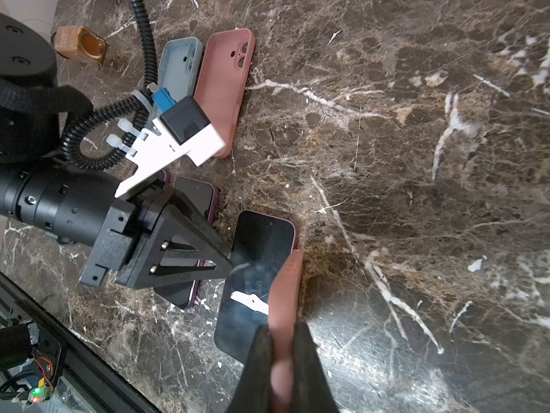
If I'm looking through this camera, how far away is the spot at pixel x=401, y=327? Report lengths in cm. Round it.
About 19 centimetres.
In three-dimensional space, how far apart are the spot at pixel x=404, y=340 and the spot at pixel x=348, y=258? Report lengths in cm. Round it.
7 centimetres or so.
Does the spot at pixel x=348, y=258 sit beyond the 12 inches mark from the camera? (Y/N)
N
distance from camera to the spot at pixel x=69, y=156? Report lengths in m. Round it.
Approximately 0.16 metres.
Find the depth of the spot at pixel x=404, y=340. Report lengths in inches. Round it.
7 inches or so.
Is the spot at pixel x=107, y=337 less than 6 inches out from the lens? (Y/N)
N
